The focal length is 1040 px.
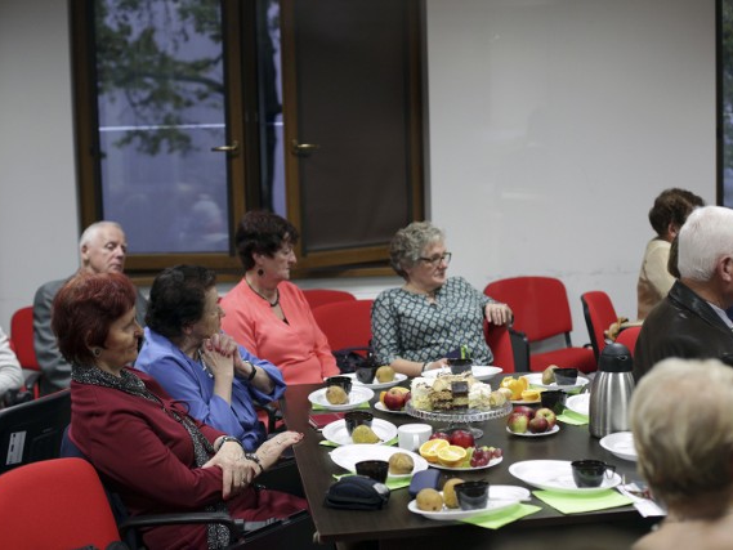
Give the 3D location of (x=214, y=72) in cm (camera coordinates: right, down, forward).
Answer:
(-81, -108, 554)

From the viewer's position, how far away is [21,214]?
5456mm

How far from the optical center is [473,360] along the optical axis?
4.24 metres

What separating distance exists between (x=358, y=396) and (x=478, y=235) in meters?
2.62

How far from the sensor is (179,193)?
5614mm

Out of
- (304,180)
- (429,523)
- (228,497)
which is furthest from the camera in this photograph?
(304,180)

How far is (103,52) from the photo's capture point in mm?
5479

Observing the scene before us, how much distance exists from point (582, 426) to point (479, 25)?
3.32 m

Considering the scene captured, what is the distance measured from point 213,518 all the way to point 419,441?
1.87ft

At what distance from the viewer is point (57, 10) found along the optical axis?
539cm

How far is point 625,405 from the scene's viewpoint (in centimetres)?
274

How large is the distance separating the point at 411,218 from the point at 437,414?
2.94 metres

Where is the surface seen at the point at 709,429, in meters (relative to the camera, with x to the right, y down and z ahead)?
(0.46, 0.21, 1.40)

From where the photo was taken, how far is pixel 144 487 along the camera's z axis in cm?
264

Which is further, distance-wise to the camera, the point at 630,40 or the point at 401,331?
the point at 630,40

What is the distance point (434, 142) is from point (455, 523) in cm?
377

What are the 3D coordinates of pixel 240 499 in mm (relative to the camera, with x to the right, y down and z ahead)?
(-380, 675, 3122)

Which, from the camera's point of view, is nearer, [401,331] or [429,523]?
[429,523]

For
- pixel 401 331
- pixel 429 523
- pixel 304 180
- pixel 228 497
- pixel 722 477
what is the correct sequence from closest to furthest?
pixel 722 477 → pixel 429 523 → pixel 228 497 → pixel 401 331 → pixel 304 180

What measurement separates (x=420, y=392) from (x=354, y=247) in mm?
2664

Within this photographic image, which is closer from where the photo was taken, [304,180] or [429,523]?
[429,523]

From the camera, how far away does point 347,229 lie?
18.7ft

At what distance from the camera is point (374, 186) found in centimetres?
576
